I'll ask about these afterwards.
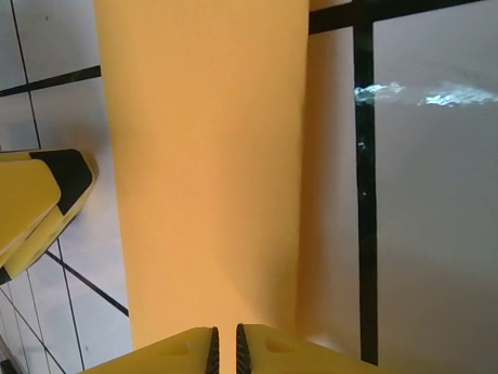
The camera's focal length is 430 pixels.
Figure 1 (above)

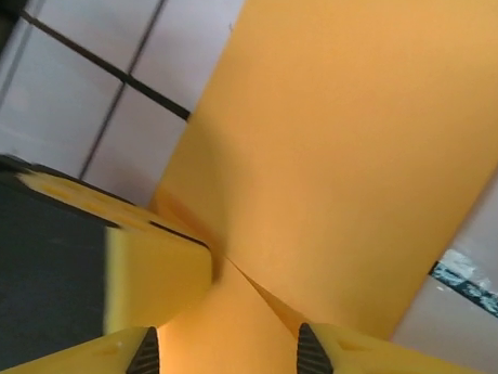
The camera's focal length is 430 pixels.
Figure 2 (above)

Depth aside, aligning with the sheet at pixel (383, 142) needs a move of 4.3 cm to the right and 3.2 cm up.
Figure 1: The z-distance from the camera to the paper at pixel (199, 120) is 11.0 cm.
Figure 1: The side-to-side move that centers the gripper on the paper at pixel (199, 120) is 0.7 cm to the left.
